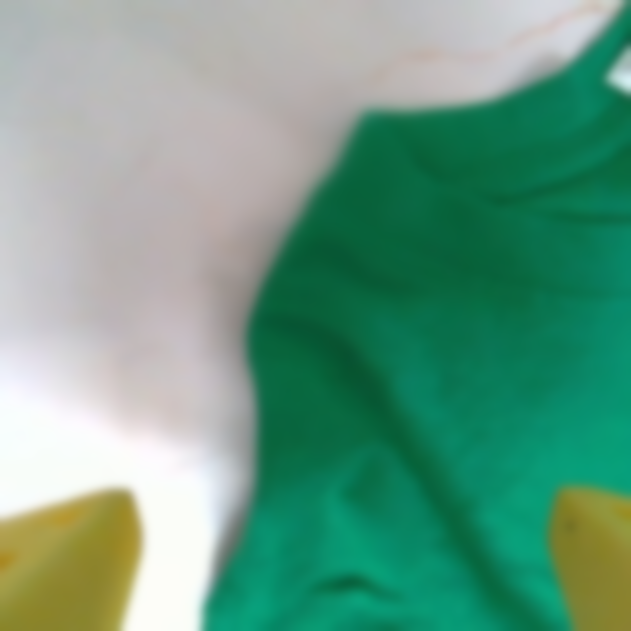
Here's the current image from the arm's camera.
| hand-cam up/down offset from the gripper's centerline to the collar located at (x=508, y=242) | 3.1 centimetres up |
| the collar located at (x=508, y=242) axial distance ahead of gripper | 6.3 centimetres |
